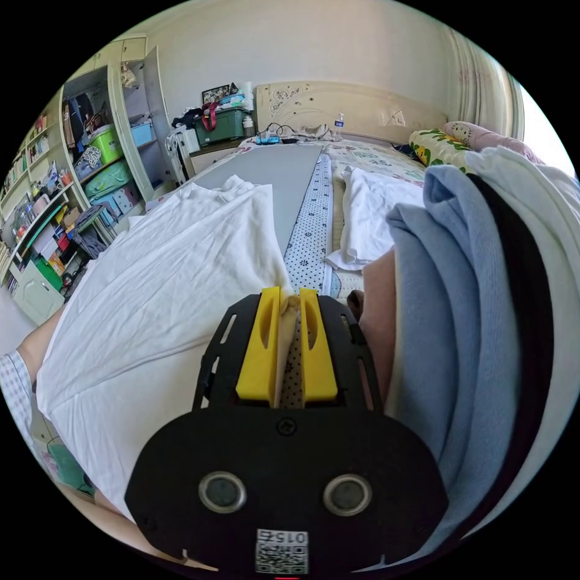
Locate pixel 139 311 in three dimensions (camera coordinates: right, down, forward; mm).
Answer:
(-248, 33, 222)

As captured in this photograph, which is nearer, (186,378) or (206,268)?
(186,378)

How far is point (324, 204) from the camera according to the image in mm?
414

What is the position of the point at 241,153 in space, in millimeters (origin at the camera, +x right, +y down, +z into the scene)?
(-374, -1058, 1079)

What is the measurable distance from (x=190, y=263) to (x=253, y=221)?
149 millimetres

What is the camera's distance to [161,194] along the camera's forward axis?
2.181 m

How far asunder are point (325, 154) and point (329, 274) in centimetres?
99.2

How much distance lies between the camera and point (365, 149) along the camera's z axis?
1.043 m

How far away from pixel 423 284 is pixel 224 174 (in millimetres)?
883

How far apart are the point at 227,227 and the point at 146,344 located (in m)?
0.263

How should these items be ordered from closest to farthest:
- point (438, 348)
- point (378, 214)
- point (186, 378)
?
point (438, 348) < point (186, 378) < point (378, 214)

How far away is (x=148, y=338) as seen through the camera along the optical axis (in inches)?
7.65

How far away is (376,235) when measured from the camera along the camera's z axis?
1.009ft

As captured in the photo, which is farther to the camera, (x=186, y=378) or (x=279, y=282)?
(x=279, y=282)

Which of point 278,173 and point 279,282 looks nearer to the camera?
point 279,282

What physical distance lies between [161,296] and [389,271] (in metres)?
0.317

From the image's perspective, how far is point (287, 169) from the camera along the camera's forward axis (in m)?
0.624

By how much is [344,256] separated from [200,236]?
0.972ft

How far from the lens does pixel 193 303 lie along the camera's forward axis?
0.230 metres

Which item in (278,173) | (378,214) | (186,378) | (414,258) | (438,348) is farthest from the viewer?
(278,173)

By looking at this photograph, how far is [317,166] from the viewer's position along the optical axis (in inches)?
25.43

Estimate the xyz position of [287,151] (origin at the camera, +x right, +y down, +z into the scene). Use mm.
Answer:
(-20, -909, 935)

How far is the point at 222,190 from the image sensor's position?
1.617 ft
